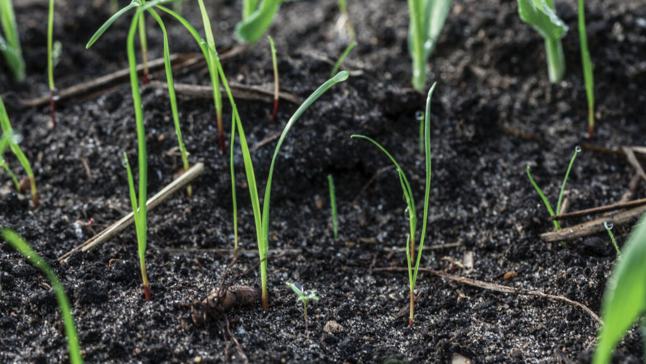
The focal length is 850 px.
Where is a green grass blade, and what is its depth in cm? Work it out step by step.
Position in the image: (565, 179)
Edge pixels: (556, 213), (576, 146)
Span in pixels = sqrt((576 - 556)^2 + (213 - 146)^2) = 70 px
Real span ≈ 1.9 cm
Depth = focal length * real span / span in pixels = 850 * 1.9 / 70 = 23.1 cm
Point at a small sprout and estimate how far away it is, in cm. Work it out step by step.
Position in the image: (562, 188)
Edge pixels: (554, 228), (576, 146)
Span in pixels = sqrt((576 - 554)^2 + (228 - 146)^2) = 85 px
Real span ≈ 2.4 cm
Depth = focal length * real span / span in pixels = 850 * 2.4 / 85 = 24.0 cm
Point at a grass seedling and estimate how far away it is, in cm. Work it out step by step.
Position in the image: (411, 200)
Edge pixels: (411, 326), (434, 83)
Span in pixels = sqrt((434 - 411)^2 + (326 - 83)^2) = 244 px
Real span ≈ 6.3 cm
Depth = focal length * real span / span in pixels = 850 * 6.3 / 244 = 21.9 cm
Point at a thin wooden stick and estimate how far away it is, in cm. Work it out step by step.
Position in the image: (496, 288)
Edge pixels: (375, 269), (601, 321)
Span in pixels = sqrt((601 - 375)^2 + (321 - 269)^2) = 232 px
Real span ≈ 6.3 cm
Depth = focal length * real span / span in pixels = 850 * 6.3 / 232 = 23.1 cm
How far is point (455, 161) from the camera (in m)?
0.269
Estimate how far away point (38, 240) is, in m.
0.230
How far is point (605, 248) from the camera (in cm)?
23.3
